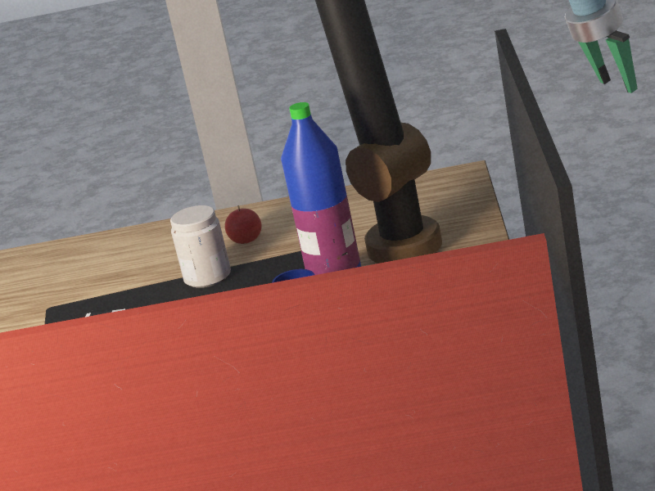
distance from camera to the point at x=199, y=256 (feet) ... 8.5
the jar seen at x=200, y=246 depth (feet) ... 8.4
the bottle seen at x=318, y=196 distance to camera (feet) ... 7.9
